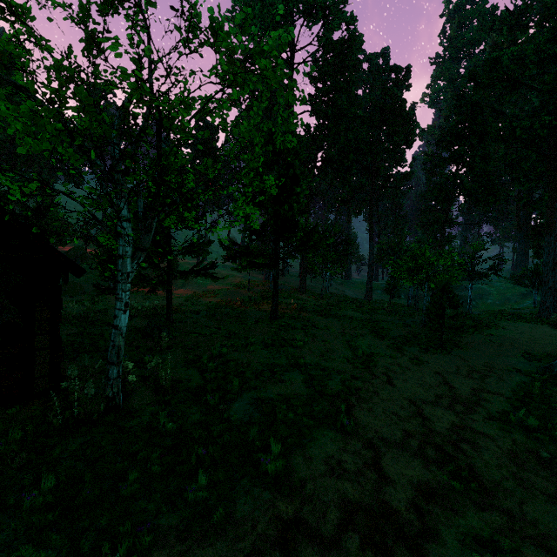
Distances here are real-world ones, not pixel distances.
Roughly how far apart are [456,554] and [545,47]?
3138cm

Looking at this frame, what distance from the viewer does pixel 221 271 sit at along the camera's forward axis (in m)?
45.5

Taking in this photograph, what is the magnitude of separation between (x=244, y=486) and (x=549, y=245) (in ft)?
84.8

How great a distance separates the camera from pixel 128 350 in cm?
1126

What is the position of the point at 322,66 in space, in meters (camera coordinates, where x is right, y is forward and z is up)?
(5.31, 33.66, 25.61)

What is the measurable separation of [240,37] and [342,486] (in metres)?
7.48

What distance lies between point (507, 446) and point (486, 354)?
7.92 metres

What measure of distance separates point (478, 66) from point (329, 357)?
68755mm

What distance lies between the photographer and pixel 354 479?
543 centimetres

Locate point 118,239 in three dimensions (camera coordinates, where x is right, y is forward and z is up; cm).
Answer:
(-390, 679, 94)

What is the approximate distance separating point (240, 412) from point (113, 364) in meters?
3.49

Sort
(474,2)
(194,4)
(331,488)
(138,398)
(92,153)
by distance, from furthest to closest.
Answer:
(474,2), (138,398), (194,4), (331,488), (92,153)

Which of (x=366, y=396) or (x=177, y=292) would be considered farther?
(x=177, y=292)

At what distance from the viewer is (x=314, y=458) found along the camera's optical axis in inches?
234

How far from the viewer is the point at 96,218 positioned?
20.7ft

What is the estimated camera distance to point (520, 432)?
7.41 meters

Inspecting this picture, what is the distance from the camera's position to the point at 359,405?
27.5 ft

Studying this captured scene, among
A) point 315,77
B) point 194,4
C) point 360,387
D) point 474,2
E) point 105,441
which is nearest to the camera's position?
point 105,441

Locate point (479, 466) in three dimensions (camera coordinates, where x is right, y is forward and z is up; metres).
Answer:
(4.43, 6.12, -4.12)

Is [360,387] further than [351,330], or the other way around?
[351,330]

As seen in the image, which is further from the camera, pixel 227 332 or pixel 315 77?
pixel 315 77

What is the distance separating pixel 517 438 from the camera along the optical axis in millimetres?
7227

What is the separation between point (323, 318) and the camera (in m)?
18.1
